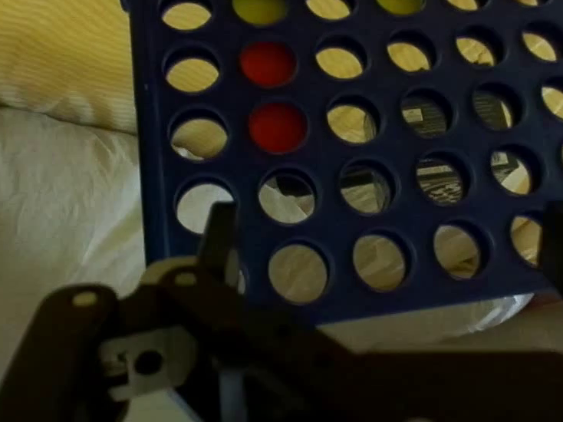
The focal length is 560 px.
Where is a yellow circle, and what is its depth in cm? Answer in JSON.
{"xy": [259, 4], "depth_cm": 26.1}
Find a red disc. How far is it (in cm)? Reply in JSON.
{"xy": [276, 121], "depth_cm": 24.4}
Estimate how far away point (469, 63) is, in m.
0.260
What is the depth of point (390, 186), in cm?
24.5
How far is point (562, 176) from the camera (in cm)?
24.4
